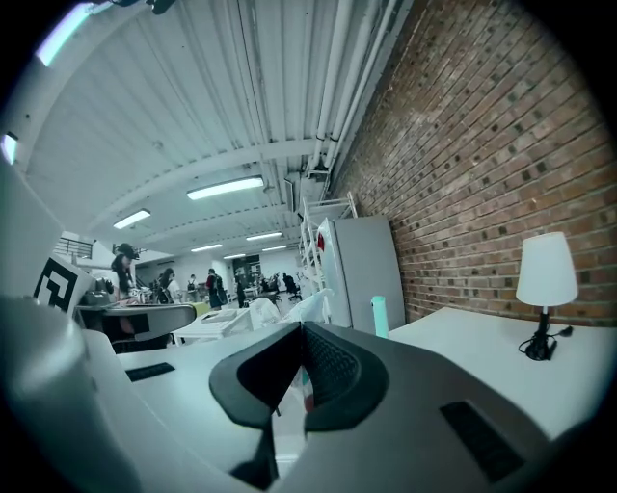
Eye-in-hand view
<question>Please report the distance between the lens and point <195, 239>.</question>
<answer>It's 154.3 in away.</answer>
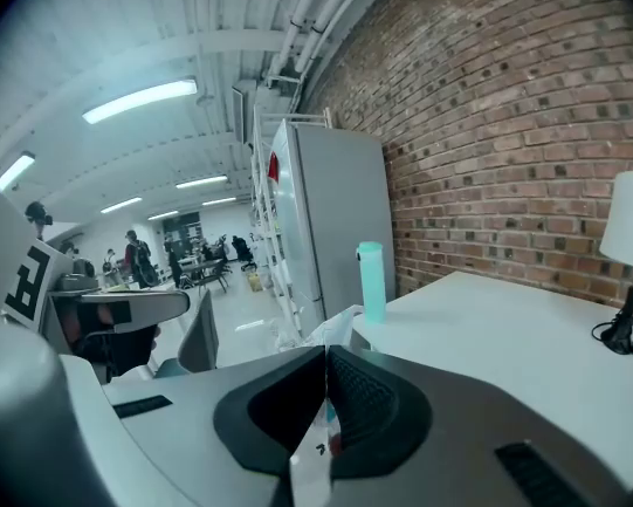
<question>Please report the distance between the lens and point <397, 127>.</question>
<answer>It's 31.4 in away.</answer>
